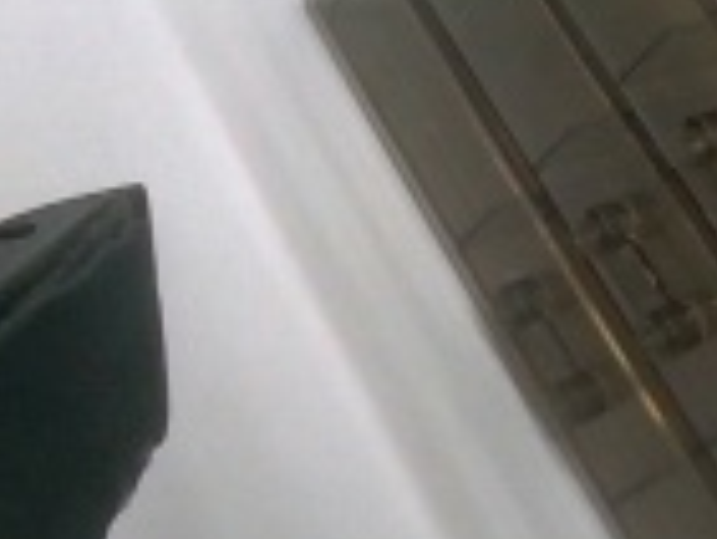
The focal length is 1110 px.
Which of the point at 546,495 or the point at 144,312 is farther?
the point at 546,495

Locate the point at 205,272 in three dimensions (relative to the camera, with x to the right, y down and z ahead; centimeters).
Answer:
(-3.1, 0.0, 24.6)

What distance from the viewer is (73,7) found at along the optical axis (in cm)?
26.7

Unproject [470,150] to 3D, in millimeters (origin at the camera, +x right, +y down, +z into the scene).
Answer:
(27, -28, 260)

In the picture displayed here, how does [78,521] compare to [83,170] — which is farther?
[83,170]

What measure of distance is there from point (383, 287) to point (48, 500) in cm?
18.5

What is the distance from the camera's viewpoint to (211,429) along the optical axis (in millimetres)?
230

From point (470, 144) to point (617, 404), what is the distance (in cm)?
6.9

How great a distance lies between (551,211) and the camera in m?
0.244

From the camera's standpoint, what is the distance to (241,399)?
0.235 m

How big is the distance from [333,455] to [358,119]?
3.54 inches

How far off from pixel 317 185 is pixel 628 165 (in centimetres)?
7.9

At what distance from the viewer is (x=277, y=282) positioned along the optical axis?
0.826 ft

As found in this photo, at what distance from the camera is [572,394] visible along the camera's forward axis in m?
0.252

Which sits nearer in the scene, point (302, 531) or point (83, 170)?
point (302, 531)

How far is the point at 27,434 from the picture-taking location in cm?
7.7

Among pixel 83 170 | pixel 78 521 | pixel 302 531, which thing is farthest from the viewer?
pixel 83 170

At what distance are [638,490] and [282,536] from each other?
7.8cm

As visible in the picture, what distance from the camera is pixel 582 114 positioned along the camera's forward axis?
0.758ft

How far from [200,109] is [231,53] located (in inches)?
0.82

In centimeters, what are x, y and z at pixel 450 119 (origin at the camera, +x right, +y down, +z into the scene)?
(2.2, -3.6, 26.3)

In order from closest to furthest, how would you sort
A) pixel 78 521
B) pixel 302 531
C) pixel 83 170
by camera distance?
pixel 78 521, pixel 302 531, pixel 83 170

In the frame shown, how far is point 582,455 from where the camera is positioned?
10.00 inches
